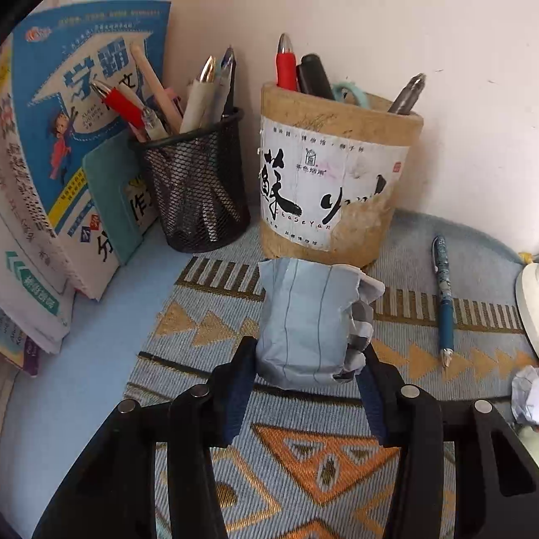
1. Does the grey paper at (316,328) fit in 6cm of space side to side? (yes/no)
yes
2. Quick one: depth of the grey paper at (316,328), in centimetres?
9
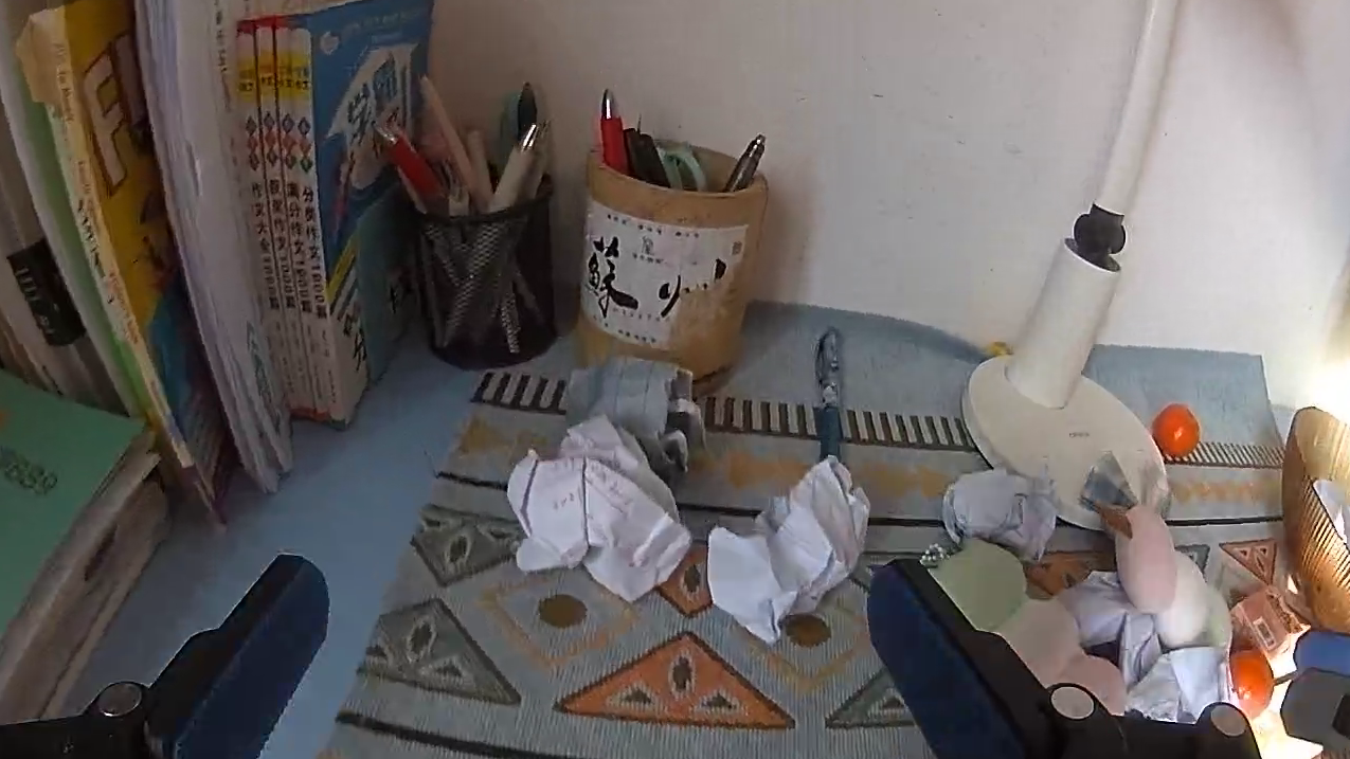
3. Does the pen cup at (484,271) fit in 10cm of space side to side? (yes/no)
yes
4. Quick one: depth of the pen cup at (484,271), in centimetres?
35
